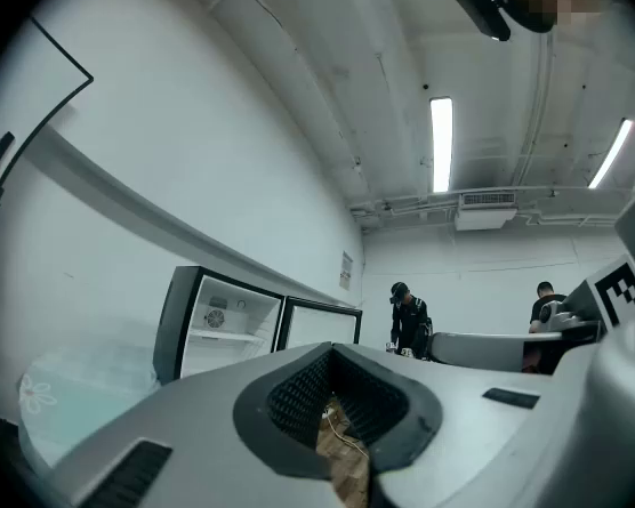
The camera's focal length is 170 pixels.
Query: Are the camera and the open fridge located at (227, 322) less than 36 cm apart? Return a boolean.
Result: False
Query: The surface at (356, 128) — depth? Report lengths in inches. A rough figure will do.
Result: 71
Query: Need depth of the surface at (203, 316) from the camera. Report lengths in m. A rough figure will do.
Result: 0.68
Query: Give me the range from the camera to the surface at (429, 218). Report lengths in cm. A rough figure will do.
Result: 288
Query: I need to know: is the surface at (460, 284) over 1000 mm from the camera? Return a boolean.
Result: True
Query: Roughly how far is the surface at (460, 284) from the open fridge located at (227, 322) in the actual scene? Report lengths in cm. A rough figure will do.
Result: 319
